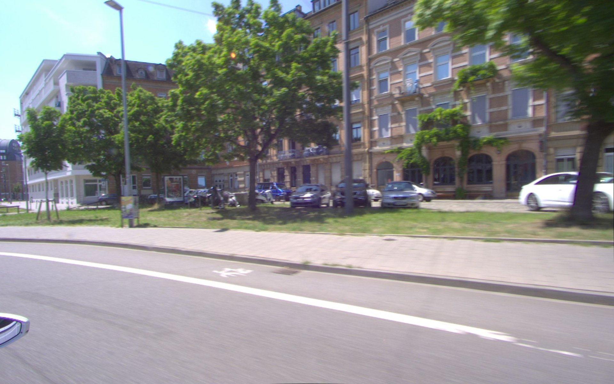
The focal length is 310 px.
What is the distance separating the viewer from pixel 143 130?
2263 centimetres

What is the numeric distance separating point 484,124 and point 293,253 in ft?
70.4

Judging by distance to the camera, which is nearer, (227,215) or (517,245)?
(517,245)

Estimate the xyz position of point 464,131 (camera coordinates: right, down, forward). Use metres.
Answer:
(11.64, -4.76, 23.24)

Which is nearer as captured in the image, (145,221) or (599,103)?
(599,103)

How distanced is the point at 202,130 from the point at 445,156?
1905cm

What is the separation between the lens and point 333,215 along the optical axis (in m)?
13.4

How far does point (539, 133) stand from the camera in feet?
68.6

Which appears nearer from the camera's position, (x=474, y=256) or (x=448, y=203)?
(x=474, y=256)

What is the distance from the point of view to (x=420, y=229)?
9.19 meters

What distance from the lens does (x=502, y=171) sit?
22.6 metres

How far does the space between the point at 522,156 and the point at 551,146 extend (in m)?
1.72

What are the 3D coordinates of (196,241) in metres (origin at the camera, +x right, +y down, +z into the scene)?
(-3.28, 1.24, 9.31)

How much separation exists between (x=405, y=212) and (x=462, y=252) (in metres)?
6.23

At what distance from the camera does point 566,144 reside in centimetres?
2015

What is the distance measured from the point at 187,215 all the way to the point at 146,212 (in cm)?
651

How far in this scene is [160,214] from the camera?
1901 centimetres

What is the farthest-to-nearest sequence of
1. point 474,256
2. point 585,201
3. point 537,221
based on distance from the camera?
1. point 537,221
2. point 585,201
3. point 474,256

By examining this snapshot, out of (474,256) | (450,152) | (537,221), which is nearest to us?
(474,256)

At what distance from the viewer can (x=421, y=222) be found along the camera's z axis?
32.6 feet

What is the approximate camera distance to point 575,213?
7.91 m

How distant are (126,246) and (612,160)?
26.1 m

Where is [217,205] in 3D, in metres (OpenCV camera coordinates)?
(-5.64, 0.48, 19.72)
